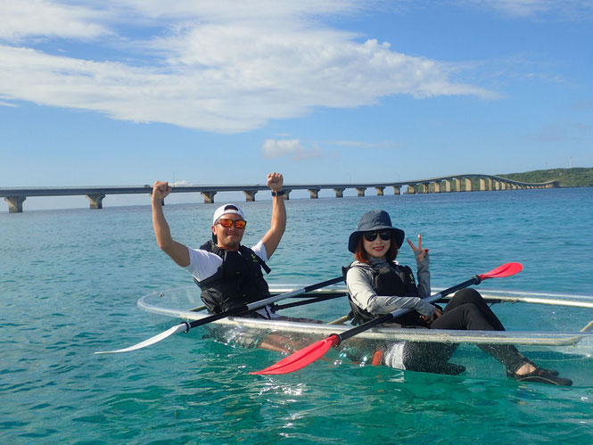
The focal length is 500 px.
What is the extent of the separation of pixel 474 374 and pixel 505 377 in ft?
0.84

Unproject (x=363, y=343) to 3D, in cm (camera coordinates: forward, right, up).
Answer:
(488, 65, -118)

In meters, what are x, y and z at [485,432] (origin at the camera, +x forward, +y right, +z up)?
(3.88, 1.46, -1.63)

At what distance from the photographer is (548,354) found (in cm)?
431

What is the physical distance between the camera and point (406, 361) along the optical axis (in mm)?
4762

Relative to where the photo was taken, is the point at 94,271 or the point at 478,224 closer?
the point at 94,271

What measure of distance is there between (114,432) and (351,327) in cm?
227

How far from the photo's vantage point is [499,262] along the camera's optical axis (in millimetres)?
14336

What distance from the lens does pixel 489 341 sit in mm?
4320

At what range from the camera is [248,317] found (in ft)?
19.1

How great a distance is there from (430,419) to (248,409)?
1601 mm

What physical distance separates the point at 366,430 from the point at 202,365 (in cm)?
250

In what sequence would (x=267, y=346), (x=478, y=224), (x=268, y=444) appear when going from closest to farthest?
(x=268, y=444) < (x=267, y=346) < (x=478, y=224)

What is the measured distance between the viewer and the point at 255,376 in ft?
17.7

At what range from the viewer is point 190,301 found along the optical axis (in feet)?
25.7

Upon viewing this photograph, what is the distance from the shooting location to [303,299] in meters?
8.01

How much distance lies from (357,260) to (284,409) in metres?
1.67

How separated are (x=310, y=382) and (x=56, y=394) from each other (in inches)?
104

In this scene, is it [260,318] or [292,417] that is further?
[260,318]

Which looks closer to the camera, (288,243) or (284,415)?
(284,415)

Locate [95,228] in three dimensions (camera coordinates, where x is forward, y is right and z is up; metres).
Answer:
(44.19, -17.67, -0.55)

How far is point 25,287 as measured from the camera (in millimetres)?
13055

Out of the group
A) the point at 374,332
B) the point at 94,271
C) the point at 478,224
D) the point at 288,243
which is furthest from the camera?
the point at 478,224
